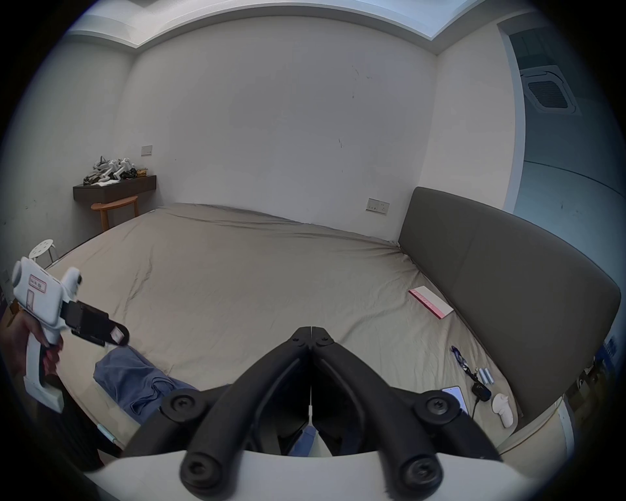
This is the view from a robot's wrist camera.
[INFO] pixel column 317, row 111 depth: 108.7 centimetres
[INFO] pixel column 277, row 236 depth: 107.7 centimetres
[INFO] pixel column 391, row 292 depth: 76.7 centimetres
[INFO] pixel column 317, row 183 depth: 130.8 centimetres
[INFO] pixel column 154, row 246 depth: 67.4 centimetres
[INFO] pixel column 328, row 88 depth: 100.3 centimetres
